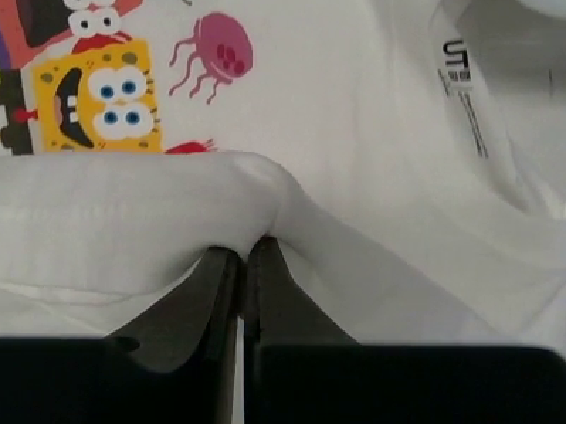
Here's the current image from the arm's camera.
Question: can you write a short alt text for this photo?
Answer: a black gripper pinching a fold of white fabric with colorful cartoon prints on it.

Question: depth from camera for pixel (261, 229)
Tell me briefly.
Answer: About 149 mm from the camera.

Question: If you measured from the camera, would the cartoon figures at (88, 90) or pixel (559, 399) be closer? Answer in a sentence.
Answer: The closer one is pixel (559, 399).

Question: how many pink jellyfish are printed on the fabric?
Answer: just one

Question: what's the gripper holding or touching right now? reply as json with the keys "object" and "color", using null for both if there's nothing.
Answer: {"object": "fabric", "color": "white"}

